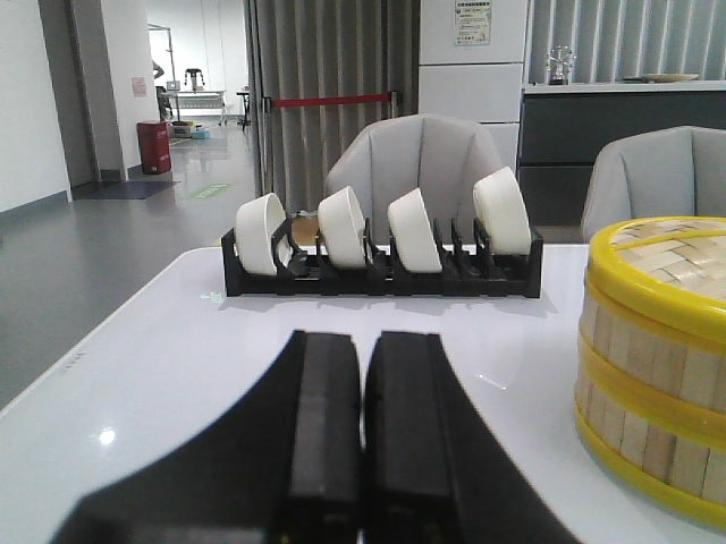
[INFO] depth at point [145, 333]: 63 centimetres
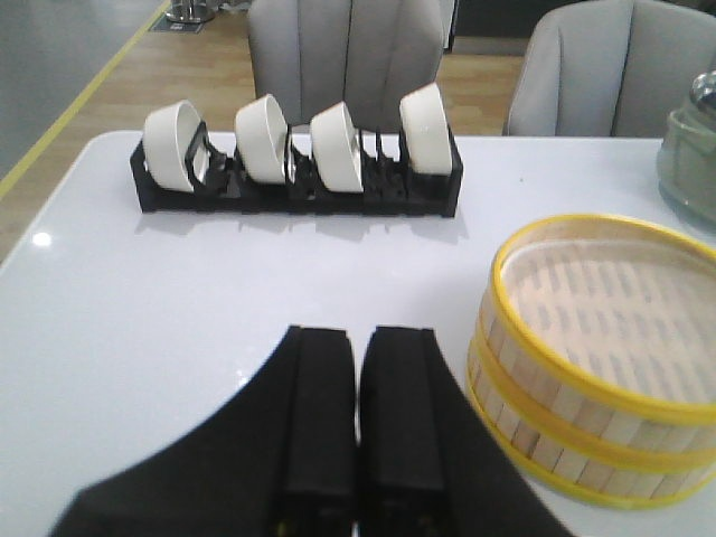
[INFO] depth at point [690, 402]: 38 centimetres
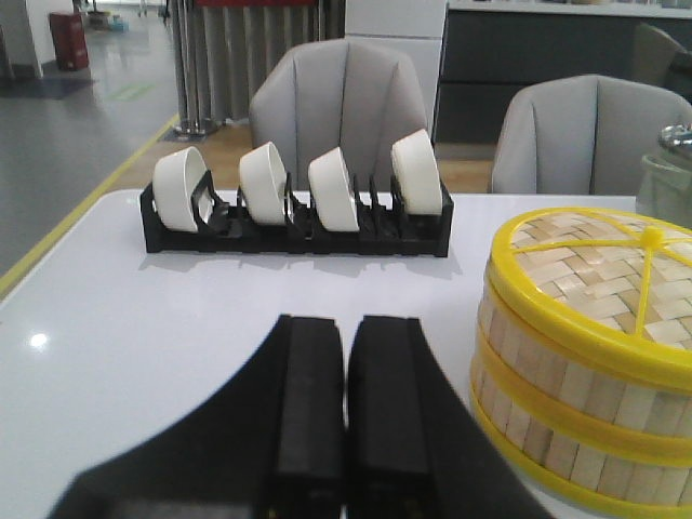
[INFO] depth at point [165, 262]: 69 centimetres
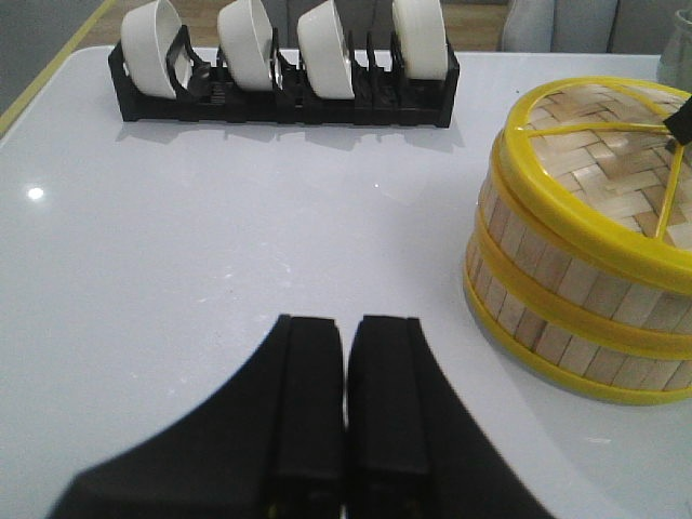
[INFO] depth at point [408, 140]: 65 centimetres
